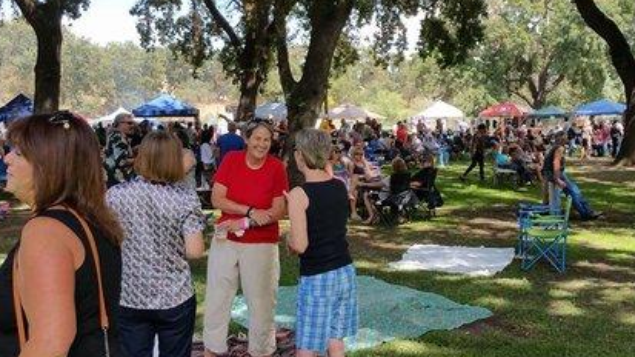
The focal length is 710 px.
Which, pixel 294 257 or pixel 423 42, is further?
pixel 423 42

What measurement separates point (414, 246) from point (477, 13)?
1130cm

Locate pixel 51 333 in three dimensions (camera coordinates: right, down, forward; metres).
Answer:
(-0.68, 0.39, 1.86)

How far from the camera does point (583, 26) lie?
42770 millimetres

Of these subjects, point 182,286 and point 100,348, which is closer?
point 100,348

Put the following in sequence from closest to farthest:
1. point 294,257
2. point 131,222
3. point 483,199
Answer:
1. point 131,222
2. point 294,257
3. point 483,199

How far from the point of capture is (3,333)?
207cm

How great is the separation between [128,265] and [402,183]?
340 inches

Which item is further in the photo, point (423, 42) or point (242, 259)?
point (423, 42)

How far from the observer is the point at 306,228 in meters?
3.76

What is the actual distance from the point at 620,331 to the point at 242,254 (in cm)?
351

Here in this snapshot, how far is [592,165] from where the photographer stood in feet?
76.8

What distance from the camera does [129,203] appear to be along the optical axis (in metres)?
3.45

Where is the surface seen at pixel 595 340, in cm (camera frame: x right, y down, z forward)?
(227, 132, 578)

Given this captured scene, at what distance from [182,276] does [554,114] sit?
35.6m

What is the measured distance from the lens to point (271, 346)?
4729 millimetres

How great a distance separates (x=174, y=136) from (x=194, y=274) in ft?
14.6

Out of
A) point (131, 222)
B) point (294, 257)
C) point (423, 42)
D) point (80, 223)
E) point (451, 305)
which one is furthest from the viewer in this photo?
point (423, 42)

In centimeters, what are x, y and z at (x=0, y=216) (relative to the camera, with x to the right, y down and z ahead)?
(-392, 46, 897)

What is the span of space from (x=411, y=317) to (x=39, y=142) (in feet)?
15.9

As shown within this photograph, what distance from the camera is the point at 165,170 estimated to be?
3461mm

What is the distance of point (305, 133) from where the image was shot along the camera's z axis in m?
3.87

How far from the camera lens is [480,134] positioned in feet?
64.2
